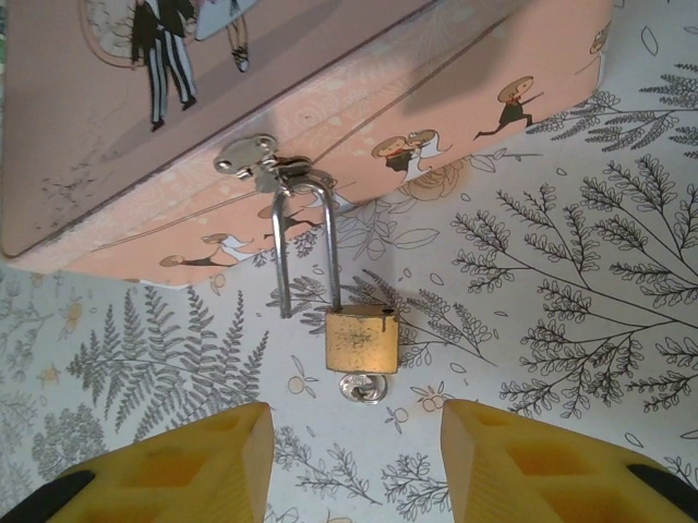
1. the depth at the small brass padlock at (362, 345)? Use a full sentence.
The small brass padlock at (362, 345) has a depth from the camera of 167 millimetres.
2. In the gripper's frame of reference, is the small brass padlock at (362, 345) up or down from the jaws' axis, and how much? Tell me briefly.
The gripper should go 29 millimetres down.
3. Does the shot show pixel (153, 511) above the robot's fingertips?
No.
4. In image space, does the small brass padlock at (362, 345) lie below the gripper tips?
No.
